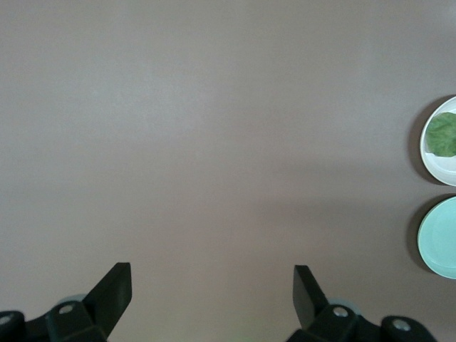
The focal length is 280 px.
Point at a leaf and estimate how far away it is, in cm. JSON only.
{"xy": [443, 135], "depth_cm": 58.8}
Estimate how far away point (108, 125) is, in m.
0.609
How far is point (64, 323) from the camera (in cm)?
9.6
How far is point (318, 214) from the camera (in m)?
0.632
